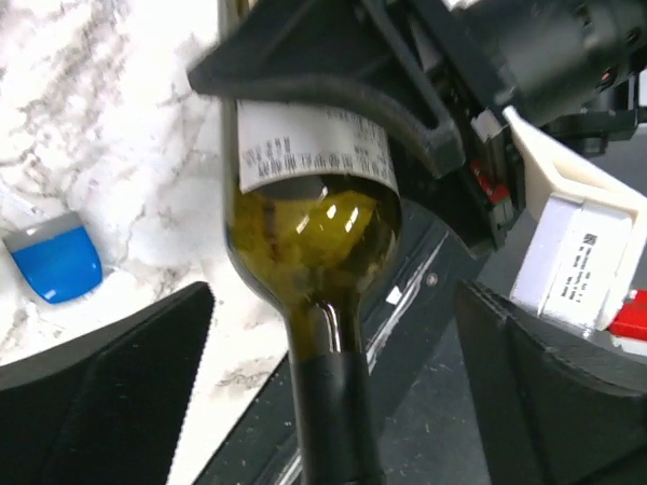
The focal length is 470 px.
Measured against the bottle near <312, 196> and the marble near <54, 123>, the gripper tips sit closer to the bottle.
